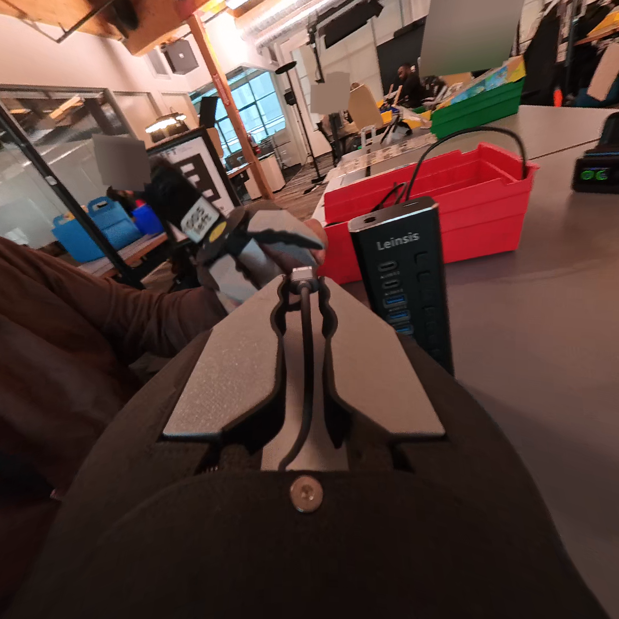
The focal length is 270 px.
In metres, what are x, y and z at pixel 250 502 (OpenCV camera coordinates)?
(-0.010, 0.034, 0.049)

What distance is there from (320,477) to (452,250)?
0.39 meters

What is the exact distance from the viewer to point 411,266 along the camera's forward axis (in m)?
0.17

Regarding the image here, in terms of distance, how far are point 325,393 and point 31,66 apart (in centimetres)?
513.3

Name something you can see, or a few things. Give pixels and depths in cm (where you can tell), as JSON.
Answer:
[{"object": "black cord", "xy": [483, 129]}, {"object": "brown sleeve", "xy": [66, 314], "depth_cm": 36.8}]

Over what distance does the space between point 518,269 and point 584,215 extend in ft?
0.49

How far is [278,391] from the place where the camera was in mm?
75

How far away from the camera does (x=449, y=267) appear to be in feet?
1.27

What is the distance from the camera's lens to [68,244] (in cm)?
176.8

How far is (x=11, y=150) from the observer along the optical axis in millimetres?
3084

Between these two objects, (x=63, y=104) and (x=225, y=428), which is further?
(x=63, y=104)

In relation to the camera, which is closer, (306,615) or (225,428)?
(306,615)

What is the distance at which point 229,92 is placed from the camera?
4.57m

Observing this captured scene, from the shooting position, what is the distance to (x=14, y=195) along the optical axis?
306.2cm

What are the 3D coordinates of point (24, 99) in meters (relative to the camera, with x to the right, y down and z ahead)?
(-3.318, -2.451, 3.097)

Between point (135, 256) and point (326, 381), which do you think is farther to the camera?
point (135, 256)

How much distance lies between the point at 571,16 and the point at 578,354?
1.89m

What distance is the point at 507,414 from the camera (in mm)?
212
